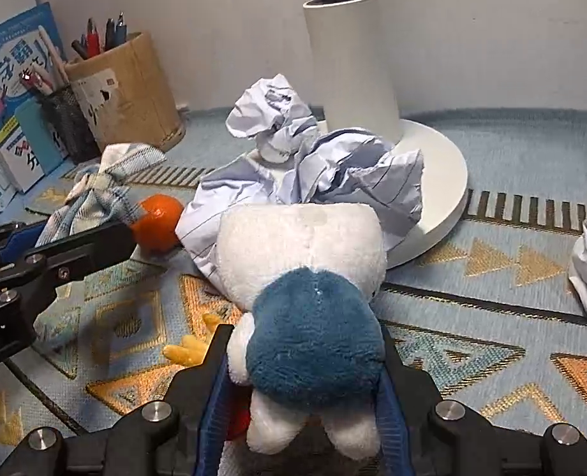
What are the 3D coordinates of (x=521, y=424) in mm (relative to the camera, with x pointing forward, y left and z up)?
(125, -90, -74)

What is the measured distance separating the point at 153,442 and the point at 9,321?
0.10m

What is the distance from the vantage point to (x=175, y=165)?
0.37 metres

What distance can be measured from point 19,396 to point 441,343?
24.6 cm

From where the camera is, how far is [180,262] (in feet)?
0.82

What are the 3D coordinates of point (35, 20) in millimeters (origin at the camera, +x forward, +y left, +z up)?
(389, 352, 296)

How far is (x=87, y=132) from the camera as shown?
17.71 inches

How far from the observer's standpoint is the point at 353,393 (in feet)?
0.30

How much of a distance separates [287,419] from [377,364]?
0.087 feet

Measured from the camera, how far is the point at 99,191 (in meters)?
0.16

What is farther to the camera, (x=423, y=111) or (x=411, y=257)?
(x=423, y=111)

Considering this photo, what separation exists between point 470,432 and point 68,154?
1.941 feet

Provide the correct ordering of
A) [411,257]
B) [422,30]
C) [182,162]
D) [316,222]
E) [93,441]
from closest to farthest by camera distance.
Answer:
[93,441] → [316,222] → [411,257] → [422,30] → [182,162]

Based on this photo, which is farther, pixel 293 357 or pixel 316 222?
pixel 316 222

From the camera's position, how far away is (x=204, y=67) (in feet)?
1.27

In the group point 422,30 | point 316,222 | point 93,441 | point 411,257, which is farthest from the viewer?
point 422,30

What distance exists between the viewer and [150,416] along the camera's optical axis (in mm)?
73

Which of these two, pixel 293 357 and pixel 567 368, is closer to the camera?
pixel 293 357

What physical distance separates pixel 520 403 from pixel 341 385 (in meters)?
0.10

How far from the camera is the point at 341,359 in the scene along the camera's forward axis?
89 millimetres

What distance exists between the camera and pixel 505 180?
0.758 feet

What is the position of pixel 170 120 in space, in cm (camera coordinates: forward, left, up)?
(39.5, 13.3, 12.6)
